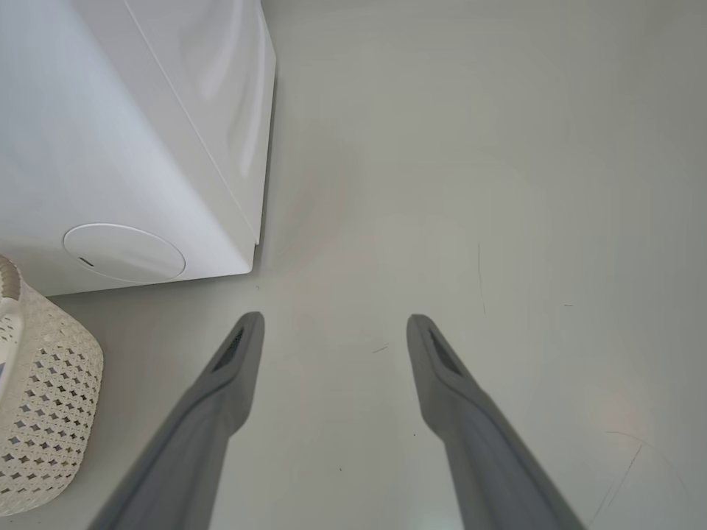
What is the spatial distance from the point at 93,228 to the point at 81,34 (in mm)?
173

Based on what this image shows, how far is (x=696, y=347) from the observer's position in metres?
0.29

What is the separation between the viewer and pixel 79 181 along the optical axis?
238 millimetres

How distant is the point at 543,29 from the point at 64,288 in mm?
710

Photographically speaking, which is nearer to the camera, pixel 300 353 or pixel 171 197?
pixel 171 197

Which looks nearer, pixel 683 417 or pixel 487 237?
pixel 683 417

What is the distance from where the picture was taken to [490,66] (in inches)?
19.57

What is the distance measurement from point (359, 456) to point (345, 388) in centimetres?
5.4

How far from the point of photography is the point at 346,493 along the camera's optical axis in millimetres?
277

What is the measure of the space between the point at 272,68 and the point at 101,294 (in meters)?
0.40

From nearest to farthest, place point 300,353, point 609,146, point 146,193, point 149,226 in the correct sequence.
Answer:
1. point 146,193
2. point 149,226
3. point 300,353
4. point 609,146

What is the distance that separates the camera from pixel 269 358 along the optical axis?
337 mm

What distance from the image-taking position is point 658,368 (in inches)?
11.48

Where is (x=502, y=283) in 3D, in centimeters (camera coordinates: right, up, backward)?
(13.6, -1.7, -34.3)

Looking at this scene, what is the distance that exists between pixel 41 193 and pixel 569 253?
44.5 centimetres

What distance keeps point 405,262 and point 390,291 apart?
0.04 metres

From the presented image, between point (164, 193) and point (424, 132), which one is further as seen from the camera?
point (424, 132)

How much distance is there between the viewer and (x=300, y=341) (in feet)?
1.12

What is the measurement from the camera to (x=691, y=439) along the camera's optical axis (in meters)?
0.27

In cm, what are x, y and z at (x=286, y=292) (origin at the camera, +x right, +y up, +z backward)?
(-6.9, -2.8, -36.9)

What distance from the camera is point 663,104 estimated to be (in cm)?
42.3

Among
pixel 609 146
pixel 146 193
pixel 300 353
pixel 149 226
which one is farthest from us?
pixel 609 146

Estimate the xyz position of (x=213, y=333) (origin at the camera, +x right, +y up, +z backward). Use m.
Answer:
(-0.142, -0.070, -0.358)
